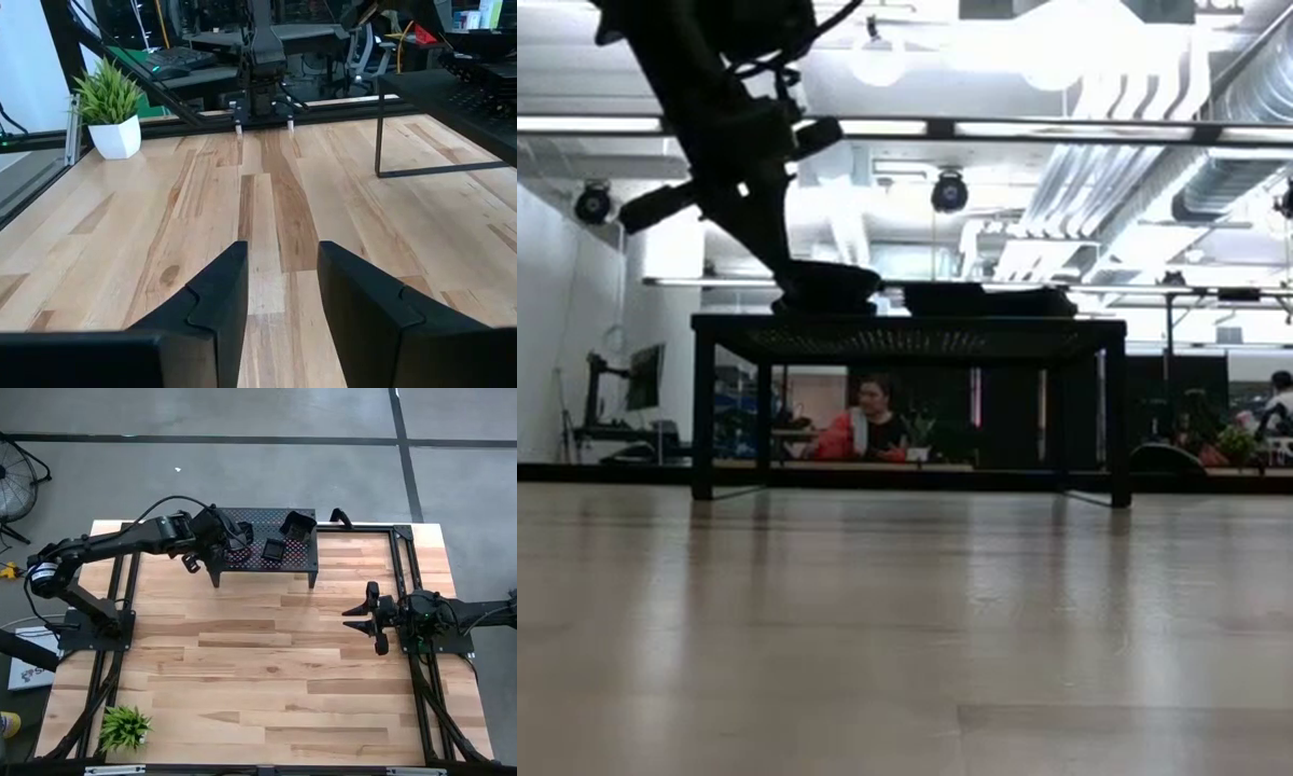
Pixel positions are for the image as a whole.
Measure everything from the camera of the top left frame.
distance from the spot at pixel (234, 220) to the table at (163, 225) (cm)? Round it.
About 9 cm apart.

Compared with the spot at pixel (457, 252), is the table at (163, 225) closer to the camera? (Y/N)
N

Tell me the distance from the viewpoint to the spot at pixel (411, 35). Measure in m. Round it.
It's 2.25 m away.

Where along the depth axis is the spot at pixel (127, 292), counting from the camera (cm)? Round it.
Estimated at 33 cm.

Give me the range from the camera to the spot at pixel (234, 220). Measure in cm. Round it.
It's about 43 cm away.

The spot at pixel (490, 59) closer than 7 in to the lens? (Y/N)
N

